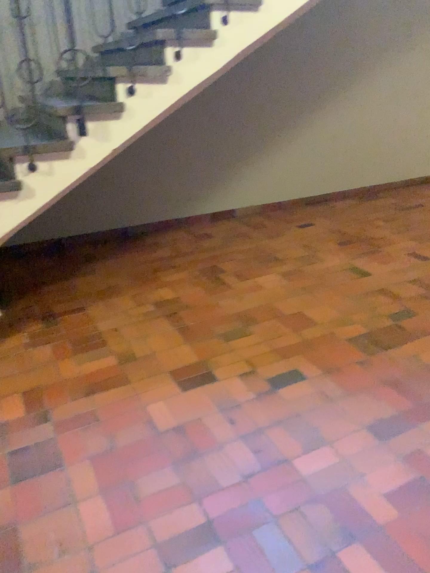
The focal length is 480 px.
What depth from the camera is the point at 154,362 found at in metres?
2.61

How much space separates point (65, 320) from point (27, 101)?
1.85 meters

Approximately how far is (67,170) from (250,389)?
4.89 ft

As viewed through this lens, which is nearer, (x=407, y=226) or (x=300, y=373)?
(x=300, y=373)

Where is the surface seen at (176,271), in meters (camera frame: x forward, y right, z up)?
(3.77, -0.29, 0.07)

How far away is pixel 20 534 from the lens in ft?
5.40

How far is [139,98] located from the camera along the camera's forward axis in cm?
259

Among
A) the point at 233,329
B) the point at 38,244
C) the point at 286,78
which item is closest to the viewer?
the point at 233,329

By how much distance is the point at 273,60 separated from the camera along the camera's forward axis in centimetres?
453

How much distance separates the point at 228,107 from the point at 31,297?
104 inches

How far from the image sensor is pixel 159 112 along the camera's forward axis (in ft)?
8.73

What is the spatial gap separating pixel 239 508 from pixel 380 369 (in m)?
1.15

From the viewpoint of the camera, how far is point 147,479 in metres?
1.86

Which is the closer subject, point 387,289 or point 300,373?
point 300,373

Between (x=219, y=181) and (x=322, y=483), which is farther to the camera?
(x=219, y=181)

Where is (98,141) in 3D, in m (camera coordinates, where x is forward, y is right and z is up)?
(2.56, -0.62, 0.75)

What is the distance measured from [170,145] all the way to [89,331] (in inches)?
90.9

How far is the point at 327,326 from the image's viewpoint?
291cm

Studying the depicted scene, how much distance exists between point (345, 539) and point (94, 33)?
3739mm

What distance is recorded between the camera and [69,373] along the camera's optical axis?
2.53m

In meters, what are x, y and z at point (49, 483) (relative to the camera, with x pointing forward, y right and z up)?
(1.86, -0.64, -0.79)

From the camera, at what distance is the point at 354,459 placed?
6.31ft

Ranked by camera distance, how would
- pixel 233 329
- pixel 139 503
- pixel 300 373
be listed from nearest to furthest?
pixel 139 503 < pixel 300 373 < pixel 233 329
